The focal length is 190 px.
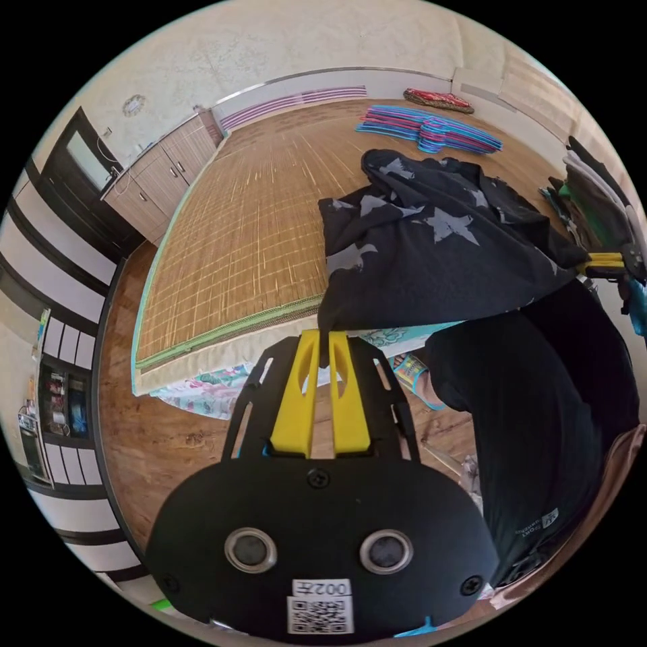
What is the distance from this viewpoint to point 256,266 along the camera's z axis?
0.270 m

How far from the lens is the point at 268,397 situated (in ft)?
0.252

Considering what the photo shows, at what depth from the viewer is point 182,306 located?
275 millimetres

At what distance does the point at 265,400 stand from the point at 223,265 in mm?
298

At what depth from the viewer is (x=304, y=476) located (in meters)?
0.046

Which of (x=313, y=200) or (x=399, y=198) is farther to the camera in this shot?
(x=313, y=200)

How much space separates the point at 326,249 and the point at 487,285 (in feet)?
0.683

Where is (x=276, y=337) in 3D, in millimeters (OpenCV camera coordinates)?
(-60, 11, 222)

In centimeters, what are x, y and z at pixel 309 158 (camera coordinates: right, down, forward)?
(-5.0, -48.3, 40.8)

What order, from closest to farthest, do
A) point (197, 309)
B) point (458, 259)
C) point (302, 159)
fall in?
point (458, 259) → point (197, 309) → point (302, 159)

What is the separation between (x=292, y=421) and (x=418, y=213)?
294 millimetres

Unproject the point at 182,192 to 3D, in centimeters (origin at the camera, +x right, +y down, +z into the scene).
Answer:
(-120.7, -114.1, 106.2)

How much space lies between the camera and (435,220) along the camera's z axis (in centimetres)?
21.6

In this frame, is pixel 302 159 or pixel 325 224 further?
pixel 302 159

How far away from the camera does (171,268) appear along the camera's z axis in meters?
0.331

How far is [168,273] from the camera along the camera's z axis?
1.071 feet

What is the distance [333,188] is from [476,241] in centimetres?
28.0

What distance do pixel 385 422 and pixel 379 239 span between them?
21.7 centimetres

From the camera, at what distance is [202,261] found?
0.310m

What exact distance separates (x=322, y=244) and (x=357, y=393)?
0.239 metres

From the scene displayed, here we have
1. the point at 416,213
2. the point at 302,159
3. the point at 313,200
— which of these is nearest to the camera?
the point at 416,213

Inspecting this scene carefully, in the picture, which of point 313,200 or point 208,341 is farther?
point 313,200

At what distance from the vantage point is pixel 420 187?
0.241 meters
